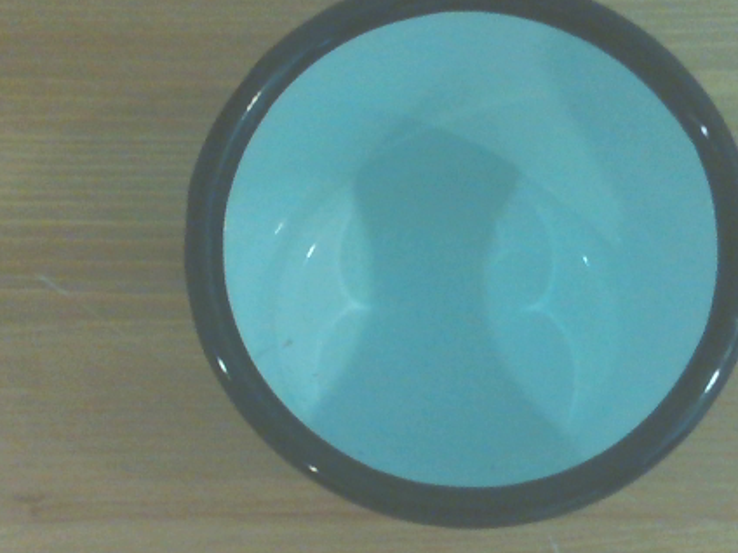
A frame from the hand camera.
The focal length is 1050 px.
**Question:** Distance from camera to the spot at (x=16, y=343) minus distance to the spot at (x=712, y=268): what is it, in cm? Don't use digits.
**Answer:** eight centimetres

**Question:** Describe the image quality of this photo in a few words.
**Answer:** Grainy and slightly soft

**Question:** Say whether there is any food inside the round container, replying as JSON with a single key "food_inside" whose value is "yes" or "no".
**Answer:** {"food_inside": "no"}

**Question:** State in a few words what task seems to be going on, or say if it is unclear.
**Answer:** Unclear; perhaps approaching a bowl or cup

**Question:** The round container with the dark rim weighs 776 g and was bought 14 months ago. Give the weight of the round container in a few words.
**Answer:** 776 g

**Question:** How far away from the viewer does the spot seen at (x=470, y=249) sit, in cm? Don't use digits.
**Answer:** twenty-four centimetres

